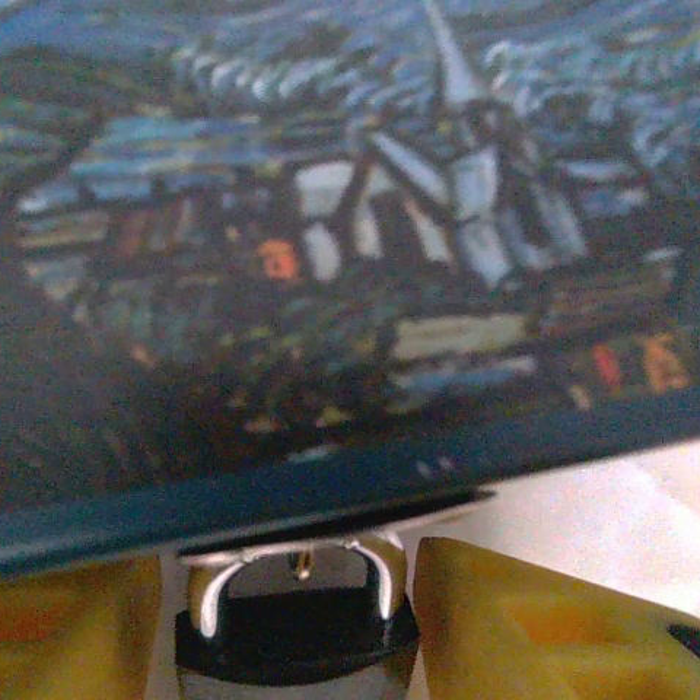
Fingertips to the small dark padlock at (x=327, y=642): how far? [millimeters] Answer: 21
